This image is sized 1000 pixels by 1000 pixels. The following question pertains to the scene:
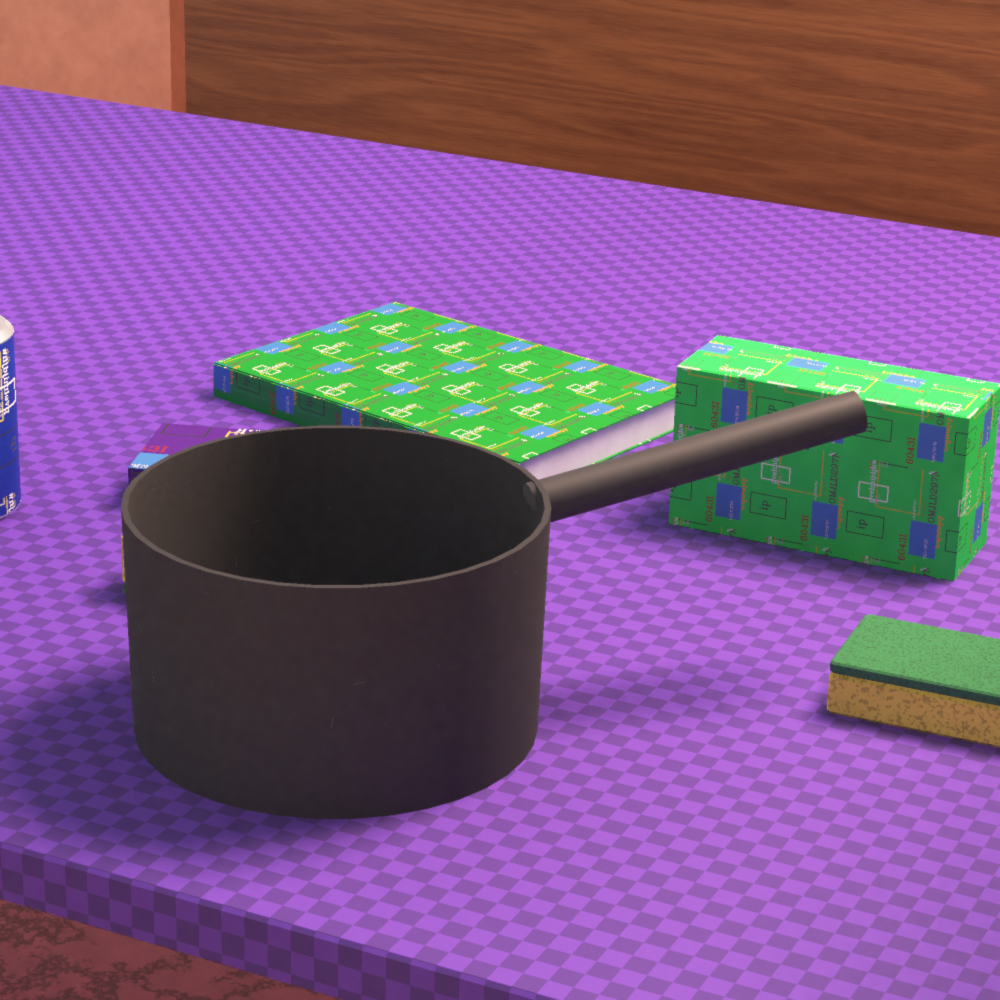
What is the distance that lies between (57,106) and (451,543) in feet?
3.796

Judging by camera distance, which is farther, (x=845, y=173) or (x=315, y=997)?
(x=845, y=173)

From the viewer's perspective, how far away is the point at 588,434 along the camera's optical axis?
64.88 inches

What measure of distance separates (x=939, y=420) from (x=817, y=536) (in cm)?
10.2

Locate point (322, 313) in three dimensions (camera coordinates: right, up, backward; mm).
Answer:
(-122, 129, -1916)

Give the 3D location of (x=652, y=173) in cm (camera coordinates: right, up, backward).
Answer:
(23.1, 49.4, -420.7)

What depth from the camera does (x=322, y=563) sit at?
1411mm

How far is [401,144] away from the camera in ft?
14.387

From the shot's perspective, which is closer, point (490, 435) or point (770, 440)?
point (770, 440)

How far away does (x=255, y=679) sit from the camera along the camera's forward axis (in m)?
1.228

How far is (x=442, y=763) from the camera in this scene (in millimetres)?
1256

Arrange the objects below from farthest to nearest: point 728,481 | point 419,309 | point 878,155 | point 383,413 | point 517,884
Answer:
point 878,155, point 419,309, point 383,413, point 728,481, point 517,884

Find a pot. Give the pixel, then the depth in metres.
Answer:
(368, 655), 1.219 metres

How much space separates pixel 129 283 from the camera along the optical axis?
1.967 metres

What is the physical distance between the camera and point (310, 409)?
1.702 metres

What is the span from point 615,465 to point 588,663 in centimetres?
12.5

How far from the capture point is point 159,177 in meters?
2.224

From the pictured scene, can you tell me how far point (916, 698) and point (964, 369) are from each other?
0.544 meters
